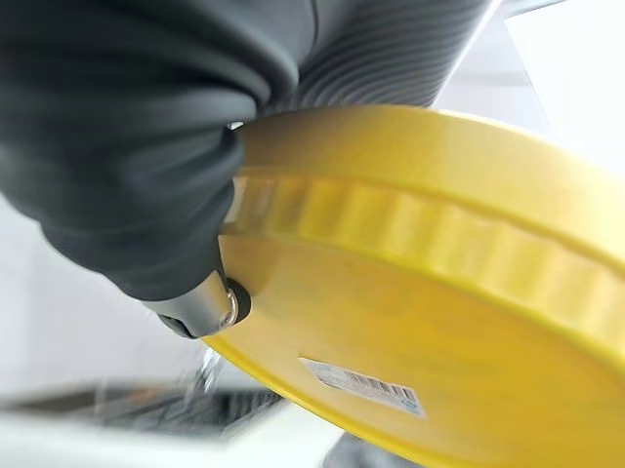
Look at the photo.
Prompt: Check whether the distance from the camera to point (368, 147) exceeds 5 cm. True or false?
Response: true

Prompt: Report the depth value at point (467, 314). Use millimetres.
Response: 78 mm

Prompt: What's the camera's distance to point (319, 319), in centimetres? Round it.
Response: 12 cm

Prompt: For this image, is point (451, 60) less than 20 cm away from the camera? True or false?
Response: true

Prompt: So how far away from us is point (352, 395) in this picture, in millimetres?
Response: 170 mm

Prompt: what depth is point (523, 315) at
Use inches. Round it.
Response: 2 in

